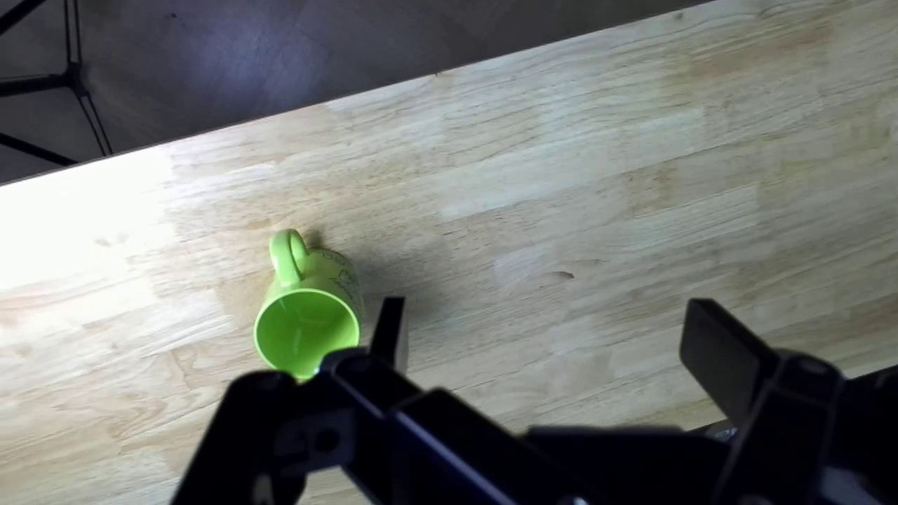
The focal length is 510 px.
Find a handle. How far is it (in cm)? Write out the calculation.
Position in the image: (288, 250)
Opposite edges: (283, 230), (297, 284)
Size in the image = sqrt((297 - 283)^2 + (284 - 230)^2) = 56 px
Actual size: about 4.7 cm
Depth = focal length * actual size / size in the image = 510 * 4.7 / 56 = 42.8 cm
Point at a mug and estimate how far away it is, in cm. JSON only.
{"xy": [310, 314], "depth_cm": 51.6}
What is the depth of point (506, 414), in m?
0.62
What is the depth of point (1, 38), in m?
0.96
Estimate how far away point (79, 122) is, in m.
1.03
